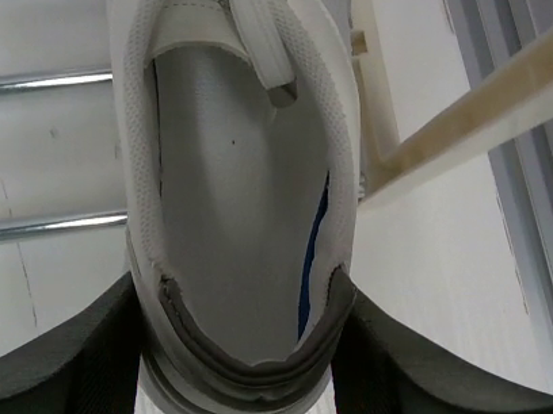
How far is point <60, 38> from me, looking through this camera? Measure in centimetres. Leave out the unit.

23.2

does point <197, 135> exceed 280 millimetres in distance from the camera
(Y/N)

N

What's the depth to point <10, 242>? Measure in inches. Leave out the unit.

8.5

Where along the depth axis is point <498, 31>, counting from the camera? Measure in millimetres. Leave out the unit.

266

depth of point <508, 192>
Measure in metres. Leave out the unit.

0.256

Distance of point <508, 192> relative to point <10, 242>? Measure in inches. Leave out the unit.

8.9

